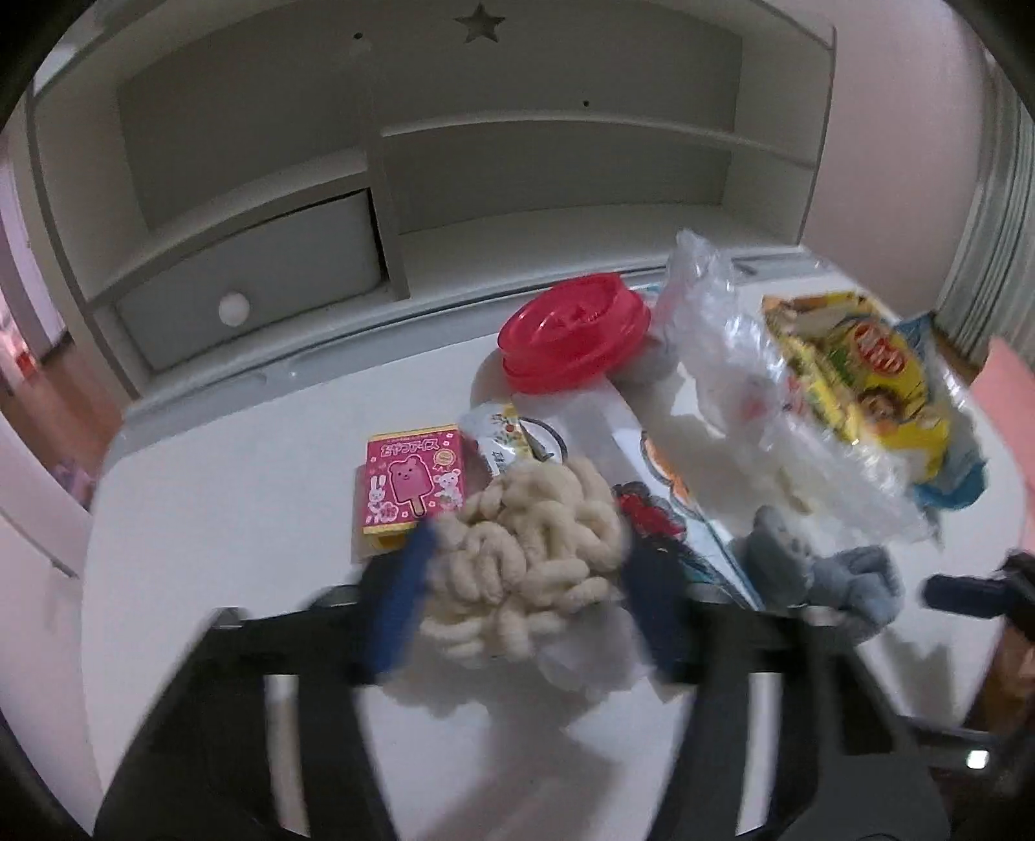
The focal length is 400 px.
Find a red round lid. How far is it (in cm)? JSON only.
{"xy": [573, 334], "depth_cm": 17.4}
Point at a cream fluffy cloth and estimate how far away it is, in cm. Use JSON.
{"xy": [544, 537], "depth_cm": 10.2}
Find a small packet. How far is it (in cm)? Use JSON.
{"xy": [502, 434], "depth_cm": 17.0}
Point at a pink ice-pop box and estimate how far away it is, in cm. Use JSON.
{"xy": [414, 486], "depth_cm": 15.2}
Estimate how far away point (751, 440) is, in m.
0.15
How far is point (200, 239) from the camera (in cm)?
17.9
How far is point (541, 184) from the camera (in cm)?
38.5
